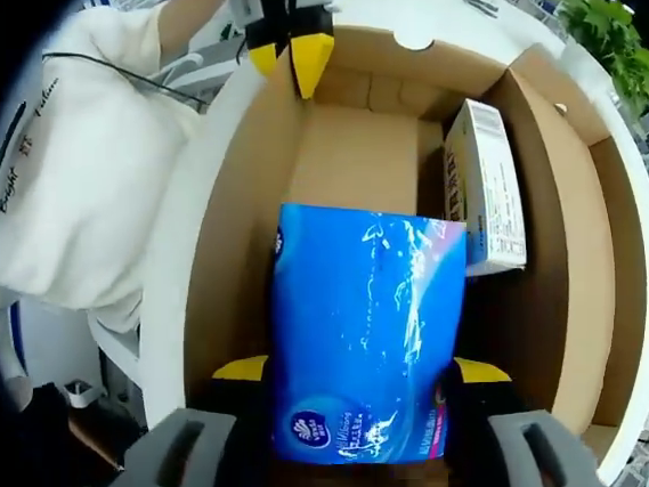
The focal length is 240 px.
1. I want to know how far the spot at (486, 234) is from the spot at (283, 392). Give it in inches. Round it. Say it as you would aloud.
Five inches
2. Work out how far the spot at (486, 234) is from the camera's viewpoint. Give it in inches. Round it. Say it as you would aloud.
Four inches
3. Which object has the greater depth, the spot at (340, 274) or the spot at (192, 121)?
The spot at (192, 121)
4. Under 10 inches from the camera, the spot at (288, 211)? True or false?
True
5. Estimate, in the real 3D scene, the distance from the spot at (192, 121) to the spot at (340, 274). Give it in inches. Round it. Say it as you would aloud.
Thirteen inches
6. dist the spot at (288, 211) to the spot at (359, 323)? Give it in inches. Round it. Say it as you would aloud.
Two inches
